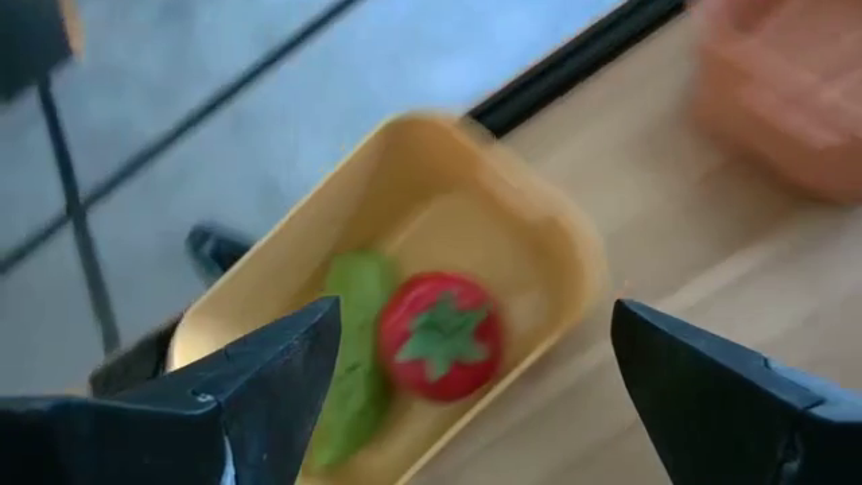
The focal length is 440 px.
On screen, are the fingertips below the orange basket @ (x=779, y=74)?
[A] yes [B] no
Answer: A
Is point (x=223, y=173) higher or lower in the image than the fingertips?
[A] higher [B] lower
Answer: A
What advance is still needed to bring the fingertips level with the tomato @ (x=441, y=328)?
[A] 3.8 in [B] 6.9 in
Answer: A
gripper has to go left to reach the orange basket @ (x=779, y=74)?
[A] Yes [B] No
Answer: B
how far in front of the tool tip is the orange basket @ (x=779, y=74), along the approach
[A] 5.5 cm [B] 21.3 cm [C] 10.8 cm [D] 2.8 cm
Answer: C
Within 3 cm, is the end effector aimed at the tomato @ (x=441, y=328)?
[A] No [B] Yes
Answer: A
